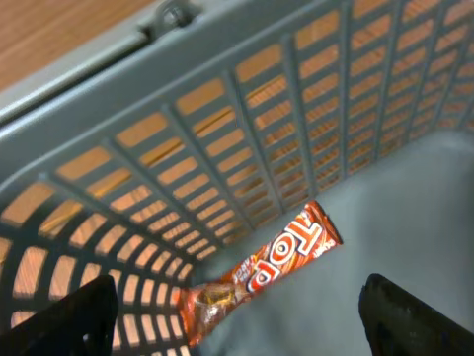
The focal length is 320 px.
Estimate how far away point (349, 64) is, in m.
0.201
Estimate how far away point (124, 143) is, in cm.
17.4
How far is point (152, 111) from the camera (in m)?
0.165
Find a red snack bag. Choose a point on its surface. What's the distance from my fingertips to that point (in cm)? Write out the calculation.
Where the fingertips would meet: at (235, 292), depth ≈ 9.5 cm
Red snack bag: at (308, 236), depth ≈ 31.4 cm
Ahead = object depth - fingertip depth = 31.4 - 9.5 = 21.9 cm
Right of the fingertips ≈ 6.9 cm
Down from the fingertips ≈ 2.3 cm
Total distance = √(ahead² + right² + down²) = √(21.9² + 6.9² + 2.3²) = 23.1 cm
